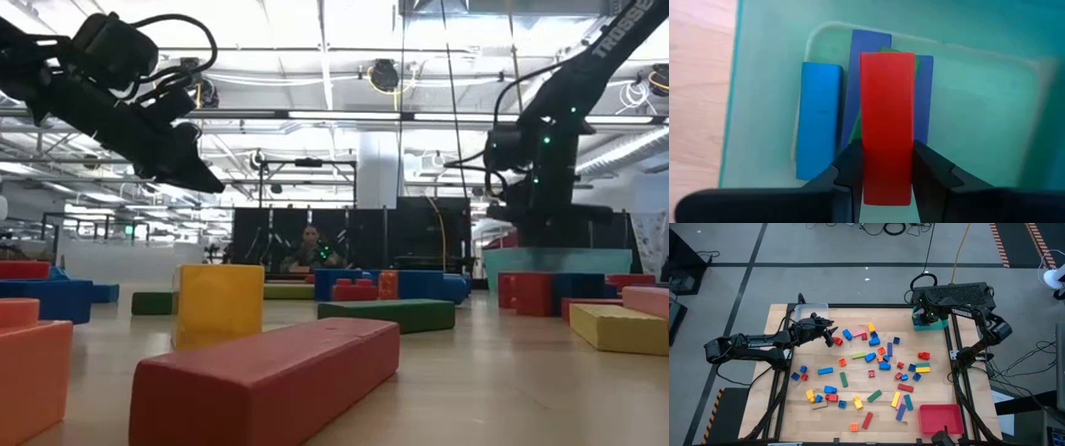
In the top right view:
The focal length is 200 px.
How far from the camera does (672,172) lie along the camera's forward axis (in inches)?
5.57

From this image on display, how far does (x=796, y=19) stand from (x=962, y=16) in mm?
111

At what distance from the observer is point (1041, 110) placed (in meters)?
0.14

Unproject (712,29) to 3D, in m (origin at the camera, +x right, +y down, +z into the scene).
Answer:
(-0.104, -0.056, 0.133)

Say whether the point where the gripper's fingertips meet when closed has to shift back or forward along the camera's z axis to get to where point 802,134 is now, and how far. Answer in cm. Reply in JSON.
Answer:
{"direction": "forward", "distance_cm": 1.8}

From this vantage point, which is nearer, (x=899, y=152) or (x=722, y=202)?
(x=722, y=202)

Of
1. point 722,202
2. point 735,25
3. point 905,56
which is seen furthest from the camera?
point 735,25

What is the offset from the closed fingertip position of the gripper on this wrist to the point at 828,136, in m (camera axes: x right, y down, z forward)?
(-0.035, -0.004, 0.018)

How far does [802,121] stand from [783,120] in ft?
0.08

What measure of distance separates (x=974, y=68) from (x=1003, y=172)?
0.08 metres

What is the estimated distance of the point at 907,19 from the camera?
0.13 m

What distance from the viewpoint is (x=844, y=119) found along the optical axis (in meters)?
0.13

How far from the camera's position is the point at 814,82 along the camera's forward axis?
12.3 centimetres

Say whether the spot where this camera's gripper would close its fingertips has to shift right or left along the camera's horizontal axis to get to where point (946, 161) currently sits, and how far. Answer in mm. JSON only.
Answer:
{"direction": "right", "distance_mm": 20}

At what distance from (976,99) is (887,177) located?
93mm

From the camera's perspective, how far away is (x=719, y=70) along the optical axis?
136 mm

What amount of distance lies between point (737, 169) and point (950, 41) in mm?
176

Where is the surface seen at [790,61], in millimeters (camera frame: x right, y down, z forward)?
(-53, -34, 136)

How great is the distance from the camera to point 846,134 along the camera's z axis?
124 mm

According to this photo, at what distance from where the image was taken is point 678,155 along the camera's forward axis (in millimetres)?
141

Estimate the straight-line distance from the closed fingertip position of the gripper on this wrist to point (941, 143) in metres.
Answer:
0.06

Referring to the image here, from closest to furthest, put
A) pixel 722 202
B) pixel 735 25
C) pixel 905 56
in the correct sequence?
pixel 722 202, pixel 905 56, pixel 735 25

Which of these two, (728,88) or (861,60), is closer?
(861,60)

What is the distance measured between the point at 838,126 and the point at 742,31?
91 mm

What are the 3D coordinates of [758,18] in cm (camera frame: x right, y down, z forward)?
(-7.3, -6.3, 13.3)

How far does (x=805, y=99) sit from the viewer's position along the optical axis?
0.12 meters
